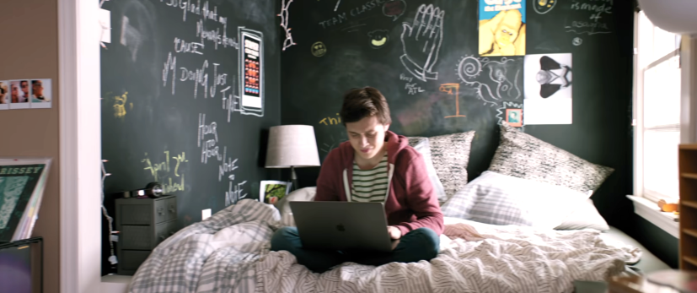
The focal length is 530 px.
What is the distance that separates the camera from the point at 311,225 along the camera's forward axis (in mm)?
1817

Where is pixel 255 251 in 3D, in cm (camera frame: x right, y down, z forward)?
(-37, 42, 208)

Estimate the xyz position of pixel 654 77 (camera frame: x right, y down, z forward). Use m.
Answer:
(1.72, -0.39, 3.04)

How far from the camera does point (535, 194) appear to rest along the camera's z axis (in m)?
2.82

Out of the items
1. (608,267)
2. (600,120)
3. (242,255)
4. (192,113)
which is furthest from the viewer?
(600,120)

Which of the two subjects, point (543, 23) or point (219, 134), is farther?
point (543, 23)

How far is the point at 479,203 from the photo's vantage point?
111 inches

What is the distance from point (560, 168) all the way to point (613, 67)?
77cm

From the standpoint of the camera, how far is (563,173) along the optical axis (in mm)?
3239

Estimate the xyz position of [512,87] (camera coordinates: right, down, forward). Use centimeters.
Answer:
(109, -39, 355)

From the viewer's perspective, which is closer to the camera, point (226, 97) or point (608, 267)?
point (608, 267)

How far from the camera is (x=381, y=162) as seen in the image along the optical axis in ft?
7.20

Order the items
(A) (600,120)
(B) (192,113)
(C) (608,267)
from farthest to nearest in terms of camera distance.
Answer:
(A) (600,120) > (B) (192,113) > (C) (608,267)

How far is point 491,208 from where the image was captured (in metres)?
2.76

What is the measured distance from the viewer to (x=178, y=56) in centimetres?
256

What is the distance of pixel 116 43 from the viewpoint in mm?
2115

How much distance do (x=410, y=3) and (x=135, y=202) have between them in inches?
95.8

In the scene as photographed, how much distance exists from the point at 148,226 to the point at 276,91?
6.58 ft

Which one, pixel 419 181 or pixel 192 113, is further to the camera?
pixel 192 113

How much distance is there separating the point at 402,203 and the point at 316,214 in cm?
47

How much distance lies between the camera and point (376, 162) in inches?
86.4

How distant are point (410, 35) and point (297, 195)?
4.62 feet

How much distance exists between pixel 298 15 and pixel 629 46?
7.28ft
